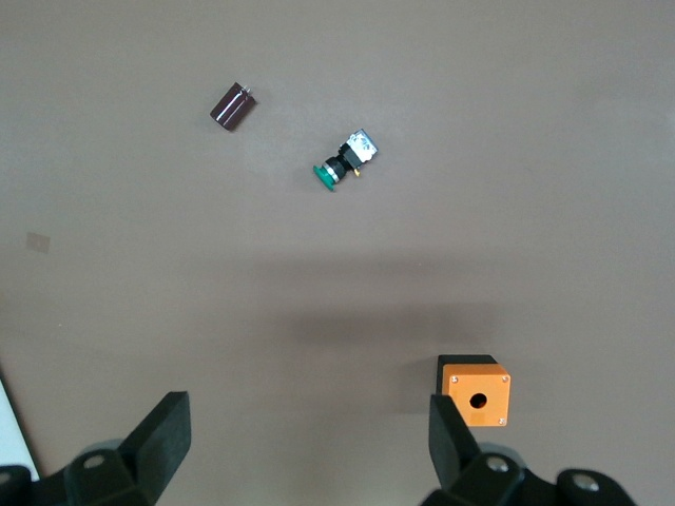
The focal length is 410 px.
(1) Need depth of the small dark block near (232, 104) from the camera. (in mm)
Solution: 489 millimeters, roughly.
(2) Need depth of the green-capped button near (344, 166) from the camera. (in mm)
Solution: 503 millimeters, roughly.
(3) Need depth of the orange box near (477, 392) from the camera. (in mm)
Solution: 513 millimeters, roughly.
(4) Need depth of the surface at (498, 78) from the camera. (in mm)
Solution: 505 millimeters, roughly.
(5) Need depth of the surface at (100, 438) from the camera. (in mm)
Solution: 589 millimeters, roughly.
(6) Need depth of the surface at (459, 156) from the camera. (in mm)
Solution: 521 millimeters, roughly.
